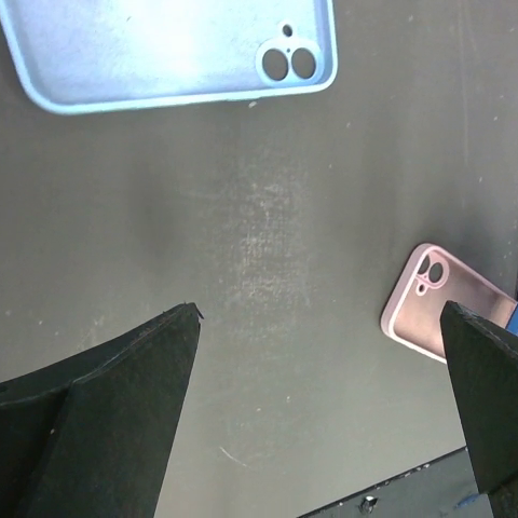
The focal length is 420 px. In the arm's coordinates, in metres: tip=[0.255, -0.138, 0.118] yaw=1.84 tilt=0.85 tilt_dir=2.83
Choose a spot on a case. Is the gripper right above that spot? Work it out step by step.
Case: pixel (87, 56)
Where the gripper would land: (221, 263)
Offset right in the picture ≈ -0.058 m
Offset up in the picture ≈ 0.100 m
Picture right, in the arm's axes = (cos(yaw), sin(yaw)) = (cos(1.84), sin(1.84)) = (-0.266, 0.964)
Picture up, in the arm's axes = (-sin(yaw), cos(yaw)) = (-0.964, -0.266)
Move = offset right × picture right + offset up × picture up = -0.058 × (-0.266, 0.964) + 0.100 × (-0.964, -0.266) = (-0.081, -0.083) m
Goal = tip + move = (0.255, -0.138) + (-0.081, -0.083) = (0.174, -0.221) m
Distance to move = √((-0.081)² + (-0.083)²) = 0.116 m
Lined up (within 0.02 m)? 0.116 ≥ 0.02, so no
